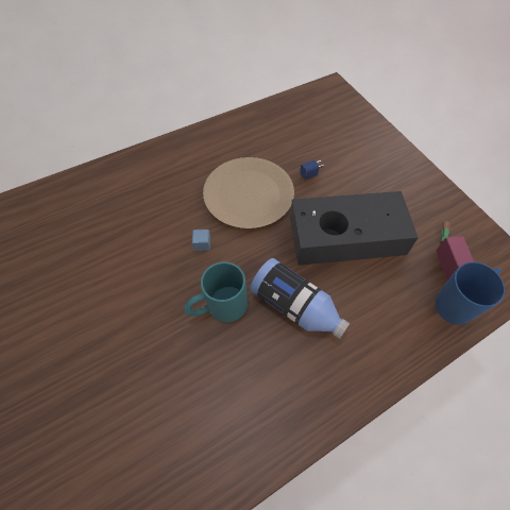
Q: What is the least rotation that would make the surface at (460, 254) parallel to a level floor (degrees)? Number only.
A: 1
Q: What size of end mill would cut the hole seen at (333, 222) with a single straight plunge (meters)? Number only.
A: 0.054
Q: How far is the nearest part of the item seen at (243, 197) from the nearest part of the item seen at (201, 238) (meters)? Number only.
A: 0.034
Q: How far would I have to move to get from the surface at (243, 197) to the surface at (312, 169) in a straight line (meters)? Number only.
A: 0.155
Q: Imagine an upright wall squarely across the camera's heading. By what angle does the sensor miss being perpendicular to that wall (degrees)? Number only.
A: 30
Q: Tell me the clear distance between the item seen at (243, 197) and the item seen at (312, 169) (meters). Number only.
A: 0.031
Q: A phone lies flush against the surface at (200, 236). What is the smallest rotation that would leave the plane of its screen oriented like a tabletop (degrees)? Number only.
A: 1
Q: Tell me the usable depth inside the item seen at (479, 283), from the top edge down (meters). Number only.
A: 0.092
